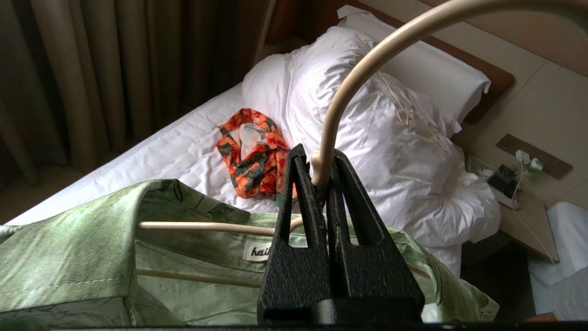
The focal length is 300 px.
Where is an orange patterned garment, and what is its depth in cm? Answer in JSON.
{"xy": [252, 156], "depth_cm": 98.0}
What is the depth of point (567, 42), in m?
1.12
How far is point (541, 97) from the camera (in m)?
1.36
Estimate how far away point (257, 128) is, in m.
1.09
